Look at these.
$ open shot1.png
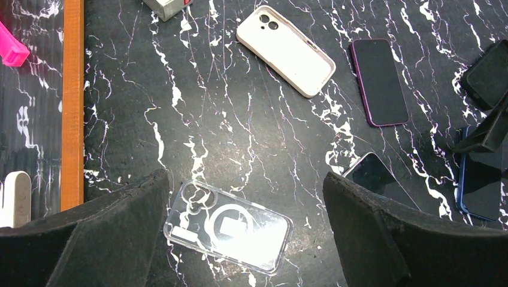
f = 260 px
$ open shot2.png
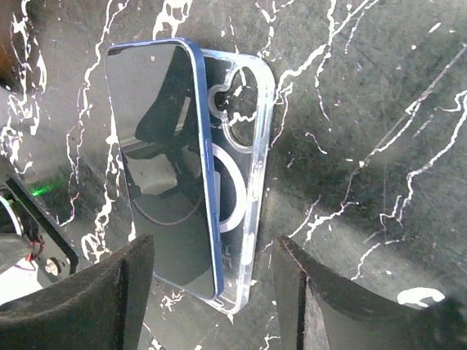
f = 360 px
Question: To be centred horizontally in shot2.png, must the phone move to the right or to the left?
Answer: right

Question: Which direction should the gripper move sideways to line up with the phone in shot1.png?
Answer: right

